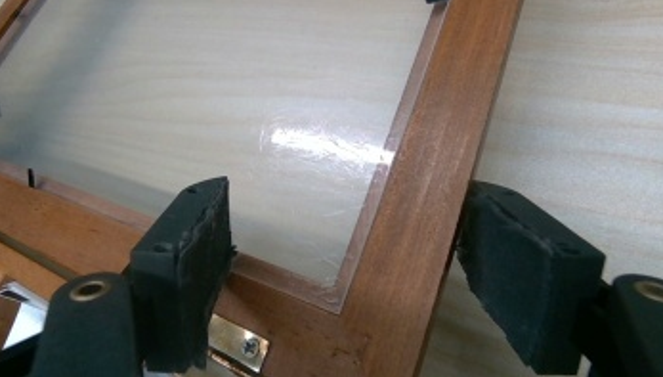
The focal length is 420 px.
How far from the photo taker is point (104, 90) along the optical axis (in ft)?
0.751

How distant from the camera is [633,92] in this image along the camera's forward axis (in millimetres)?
136

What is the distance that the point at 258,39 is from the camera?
0.662ft

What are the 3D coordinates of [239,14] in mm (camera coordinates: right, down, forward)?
(-48, -91, 213)

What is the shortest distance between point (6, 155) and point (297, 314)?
0.803 ft

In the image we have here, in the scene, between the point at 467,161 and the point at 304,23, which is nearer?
the point at 467,161

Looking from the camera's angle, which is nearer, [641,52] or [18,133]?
[641,52]

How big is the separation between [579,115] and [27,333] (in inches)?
7.45

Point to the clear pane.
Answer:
(222, 73)

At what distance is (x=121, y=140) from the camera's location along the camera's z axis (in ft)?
0.681

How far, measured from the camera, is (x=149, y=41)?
23.2 centimetres

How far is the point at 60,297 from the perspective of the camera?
0.195 feet

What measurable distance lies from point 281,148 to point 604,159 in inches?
4.44

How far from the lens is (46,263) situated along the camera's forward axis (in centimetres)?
12.3

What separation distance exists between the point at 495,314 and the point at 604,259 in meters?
0.024

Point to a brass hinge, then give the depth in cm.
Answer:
(235, 353), 9.1 cm

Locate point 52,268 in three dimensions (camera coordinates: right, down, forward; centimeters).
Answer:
(-8.2, 2.4, 11.8)

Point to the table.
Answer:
(612, 73)

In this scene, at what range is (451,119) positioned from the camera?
0.094 m

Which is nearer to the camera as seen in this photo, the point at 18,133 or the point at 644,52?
the point at 644,52
